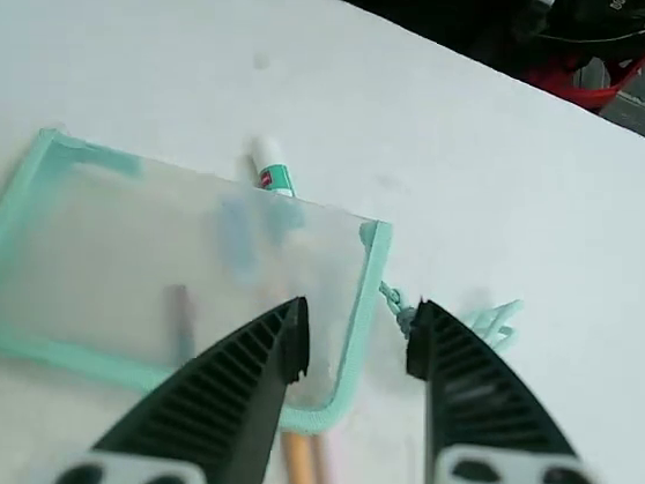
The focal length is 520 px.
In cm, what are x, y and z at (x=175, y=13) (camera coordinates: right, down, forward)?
(-11.6, -18.1, 41.2)

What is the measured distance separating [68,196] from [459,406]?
0.30 metres

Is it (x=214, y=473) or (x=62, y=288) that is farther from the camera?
(x=62, y=288)

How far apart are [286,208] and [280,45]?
0.495 ft

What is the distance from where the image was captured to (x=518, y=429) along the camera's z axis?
0.283 ft

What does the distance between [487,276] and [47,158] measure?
0.989ft

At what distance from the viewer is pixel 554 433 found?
86mm

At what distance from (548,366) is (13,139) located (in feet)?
1.26

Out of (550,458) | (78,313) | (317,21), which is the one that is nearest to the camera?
(550,458)

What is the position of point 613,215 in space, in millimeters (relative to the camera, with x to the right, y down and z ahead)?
(244, -22, 432)

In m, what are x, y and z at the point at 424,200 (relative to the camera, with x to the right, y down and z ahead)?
(0.078, -0.032, 0.391)

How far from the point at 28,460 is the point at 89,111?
8.58 inches

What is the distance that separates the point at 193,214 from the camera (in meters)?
0.34

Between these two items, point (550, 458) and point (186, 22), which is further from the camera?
point (186, 22)

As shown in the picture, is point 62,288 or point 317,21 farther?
point 317,21

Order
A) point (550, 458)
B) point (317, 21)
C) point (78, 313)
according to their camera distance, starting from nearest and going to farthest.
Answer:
1. point (550, 458)
2. point (78, 313)
3. point (317, 21)

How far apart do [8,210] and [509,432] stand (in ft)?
0.99

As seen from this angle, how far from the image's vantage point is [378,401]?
32.6cm

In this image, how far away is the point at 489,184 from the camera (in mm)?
412

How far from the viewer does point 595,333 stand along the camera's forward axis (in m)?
0.38

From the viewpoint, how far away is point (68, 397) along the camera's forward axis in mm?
283

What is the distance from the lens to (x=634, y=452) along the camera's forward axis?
0.35 m

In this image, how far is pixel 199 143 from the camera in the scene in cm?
36.6
